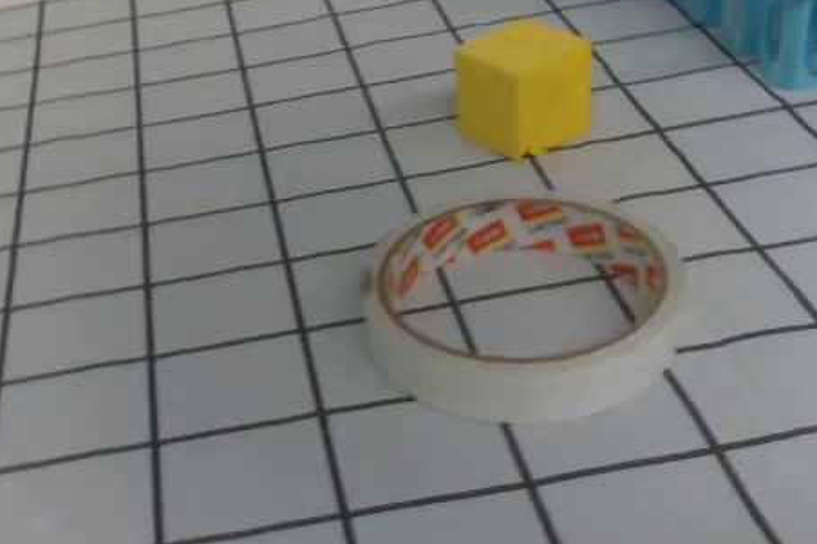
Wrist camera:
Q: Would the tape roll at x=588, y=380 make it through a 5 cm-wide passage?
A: No
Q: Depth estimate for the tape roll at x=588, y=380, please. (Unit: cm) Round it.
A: 31 cm
